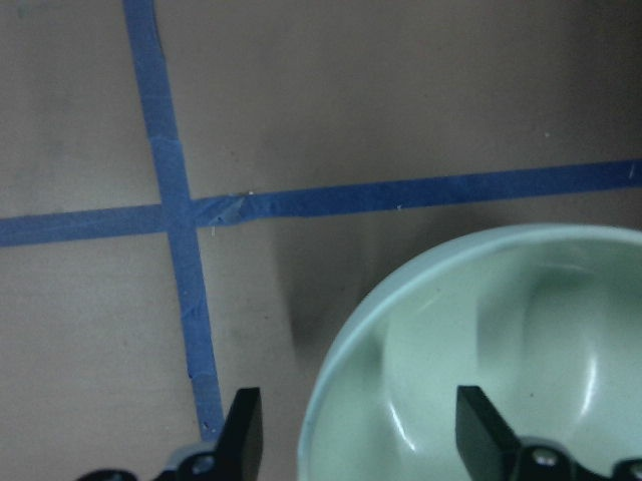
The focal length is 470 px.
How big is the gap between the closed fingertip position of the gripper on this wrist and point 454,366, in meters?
0.042

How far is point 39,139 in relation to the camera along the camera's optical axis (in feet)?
0.498

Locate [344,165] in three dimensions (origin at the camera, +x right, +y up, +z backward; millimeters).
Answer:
(7, 25, -158)

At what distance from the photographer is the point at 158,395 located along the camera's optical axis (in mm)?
178

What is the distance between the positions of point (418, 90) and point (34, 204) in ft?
0.440

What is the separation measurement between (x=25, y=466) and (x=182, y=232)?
4.66 inches

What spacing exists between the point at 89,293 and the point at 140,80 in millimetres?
76

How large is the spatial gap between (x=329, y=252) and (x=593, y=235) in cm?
9.1

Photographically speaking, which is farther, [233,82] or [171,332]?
[171,332]

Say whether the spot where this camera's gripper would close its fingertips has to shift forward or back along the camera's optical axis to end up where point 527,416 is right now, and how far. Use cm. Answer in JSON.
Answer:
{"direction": "forward", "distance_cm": 2.2}

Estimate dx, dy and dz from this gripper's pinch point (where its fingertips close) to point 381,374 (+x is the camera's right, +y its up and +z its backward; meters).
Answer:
(0.010, 0.009, -0.011)

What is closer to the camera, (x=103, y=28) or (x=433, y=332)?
(x=103, y=28)

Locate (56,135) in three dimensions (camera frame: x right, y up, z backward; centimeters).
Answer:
(-8.7, 3.4, -15.2)

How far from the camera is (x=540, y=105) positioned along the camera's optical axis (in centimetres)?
15.5

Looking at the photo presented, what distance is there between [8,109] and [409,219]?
137mm

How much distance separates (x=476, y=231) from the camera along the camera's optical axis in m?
0.166

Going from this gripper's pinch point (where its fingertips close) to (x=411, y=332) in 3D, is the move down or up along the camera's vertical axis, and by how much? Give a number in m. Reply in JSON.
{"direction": "up", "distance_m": 0.024}

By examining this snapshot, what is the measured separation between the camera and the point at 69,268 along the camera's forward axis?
0.163 meters

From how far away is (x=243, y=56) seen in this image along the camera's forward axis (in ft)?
0.484

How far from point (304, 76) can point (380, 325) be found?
8.8 cm

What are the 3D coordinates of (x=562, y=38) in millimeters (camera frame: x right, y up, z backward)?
(77, 65, -150)

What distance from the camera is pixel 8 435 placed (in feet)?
0.592

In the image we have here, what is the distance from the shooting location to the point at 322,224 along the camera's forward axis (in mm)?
163

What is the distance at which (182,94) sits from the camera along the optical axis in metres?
0.150

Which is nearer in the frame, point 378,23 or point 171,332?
point 378,23
